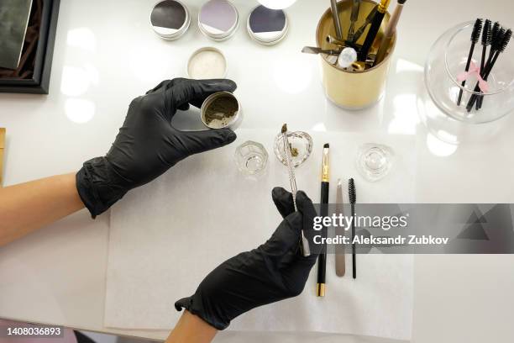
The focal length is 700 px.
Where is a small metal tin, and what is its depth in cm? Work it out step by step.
Pixel: (211, 100)
Edge pixels: (203, 102), (242, 120)
Span in pixels = sqrt((242 - 203)**2 + (120 - 102)**2) = 43 px
Actual span ~ 4.2 cm
Depth = focal length * actual span / span in pixels = 700 * 4.2 / 43 = 68.4 cm
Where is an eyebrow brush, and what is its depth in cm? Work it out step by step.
Pixel: (324, 213)
Edge pixels: (321, 296), (327, 143)
Span in pixels = sqrt((327 - 321)**2 + (296 - 143)**2) = 153 px
Actual span ~ 14.3 cm
Depth = focal length * actual span / span in pixels = 700 * 14.3 / 153 = 65.4 cm
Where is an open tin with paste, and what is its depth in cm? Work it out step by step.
Pixel: (222, 111)
Edge pixels: (201, 108), (242, 114)
Span in pixels = sqrt((242 - 201)**2 + (114 - 108)**2) = 41 px
Actual span ~ 4.1 cm
Depth = focal length * actual span / span in pixels = 700 * 4.1 / 41 = 70.0 cm
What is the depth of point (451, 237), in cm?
65.8
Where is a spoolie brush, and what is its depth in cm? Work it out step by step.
Pixel: (353, 204)
Edge pixels: (351, 178), (354, 277)
Span in pixels = sqrt((354 - 351)**2 + (277 - 178)**2) = 99 px
Actual span ~ 9.4 cm
Depth = focal length * actual span / span in pixels = 700 * 9.4 / 99 = 66.5 cm
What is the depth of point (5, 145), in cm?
71.8
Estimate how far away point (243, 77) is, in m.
0.708
